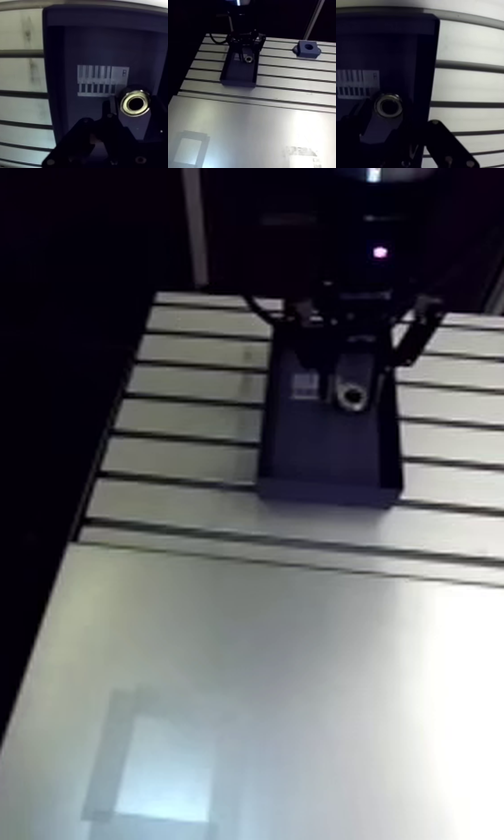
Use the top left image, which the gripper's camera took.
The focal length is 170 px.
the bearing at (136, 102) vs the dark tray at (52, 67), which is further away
The bearing.
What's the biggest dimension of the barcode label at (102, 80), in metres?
0.050 metres.
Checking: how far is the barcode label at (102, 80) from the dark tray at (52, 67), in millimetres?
54 millimetres.
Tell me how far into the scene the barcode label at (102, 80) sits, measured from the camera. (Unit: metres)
0.172 metres.
